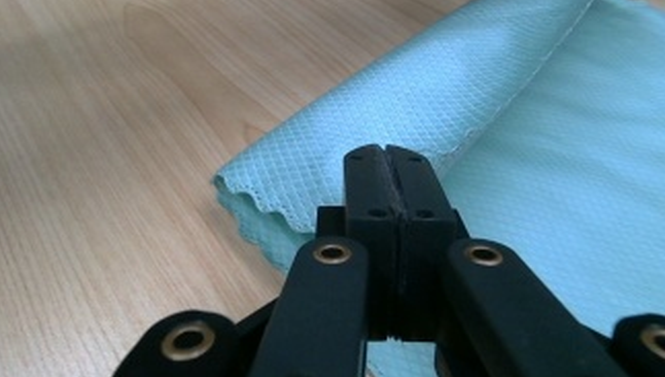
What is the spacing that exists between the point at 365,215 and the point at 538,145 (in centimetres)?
12.6

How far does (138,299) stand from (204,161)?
58 millimetres

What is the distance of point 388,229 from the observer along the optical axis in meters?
0.079

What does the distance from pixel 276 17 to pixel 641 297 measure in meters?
0.207

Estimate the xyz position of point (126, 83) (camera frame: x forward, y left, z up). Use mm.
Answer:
(210, 96, 49)

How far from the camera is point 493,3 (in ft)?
0.611

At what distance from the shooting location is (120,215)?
0.165 metres

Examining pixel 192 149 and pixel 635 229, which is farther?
pixel 192 149

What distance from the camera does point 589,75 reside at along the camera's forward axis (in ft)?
0.667

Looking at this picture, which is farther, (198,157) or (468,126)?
(198,157)

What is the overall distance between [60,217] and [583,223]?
0.187m

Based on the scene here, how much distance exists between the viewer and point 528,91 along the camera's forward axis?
198 mm

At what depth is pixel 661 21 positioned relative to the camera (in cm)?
22.8

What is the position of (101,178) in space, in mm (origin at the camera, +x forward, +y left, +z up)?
(175, 89, 4)

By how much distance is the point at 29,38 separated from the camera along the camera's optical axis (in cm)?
23.5

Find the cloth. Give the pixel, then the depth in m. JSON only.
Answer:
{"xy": [486, 77], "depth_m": 0.167}

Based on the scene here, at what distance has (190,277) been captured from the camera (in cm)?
14.9

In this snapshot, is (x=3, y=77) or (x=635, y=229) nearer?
(x=635, y=229)
